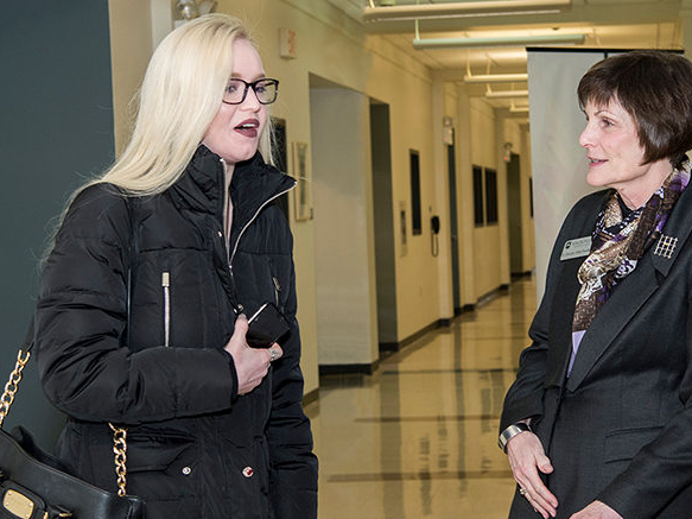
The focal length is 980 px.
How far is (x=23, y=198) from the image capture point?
4804 mm

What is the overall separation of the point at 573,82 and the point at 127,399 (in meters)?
4.58

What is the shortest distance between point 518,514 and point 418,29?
780cm

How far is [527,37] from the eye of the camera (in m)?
9.70

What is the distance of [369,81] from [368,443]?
15.6 feet

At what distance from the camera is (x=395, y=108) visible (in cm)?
1157

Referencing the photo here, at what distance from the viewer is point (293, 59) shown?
25.8 feet

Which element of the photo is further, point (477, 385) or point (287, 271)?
point (477, 385)

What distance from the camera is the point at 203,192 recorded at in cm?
178

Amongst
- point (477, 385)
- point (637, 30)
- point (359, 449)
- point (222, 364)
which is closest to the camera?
point (222, 364)

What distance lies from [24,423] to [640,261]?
3745mm

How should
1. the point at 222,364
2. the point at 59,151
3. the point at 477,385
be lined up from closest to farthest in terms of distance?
1. the point at 222,364
2. the point at 59,151
3. the point at 477,385

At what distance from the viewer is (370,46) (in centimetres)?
1036

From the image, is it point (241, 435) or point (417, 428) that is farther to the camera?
point (417, 428)

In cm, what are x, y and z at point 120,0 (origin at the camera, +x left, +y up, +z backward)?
(111, 128, -491)

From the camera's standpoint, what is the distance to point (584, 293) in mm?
1959

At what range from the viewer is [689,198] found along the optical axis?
1.89 meters

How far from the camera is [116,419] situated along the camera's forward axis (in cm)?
162

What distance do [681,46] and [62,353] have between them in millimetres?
10140

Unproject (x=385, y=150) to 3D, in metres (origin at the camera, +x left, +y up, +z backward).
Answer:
(-0.45, 1.24, -11.18)

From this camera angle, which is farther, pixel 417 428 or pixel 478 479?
pixel 417 428

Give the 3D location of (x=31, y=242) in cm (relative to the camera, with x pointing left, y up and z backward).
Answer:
(152, 8, -481)

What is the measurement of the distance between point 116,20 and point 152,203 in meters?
3.41
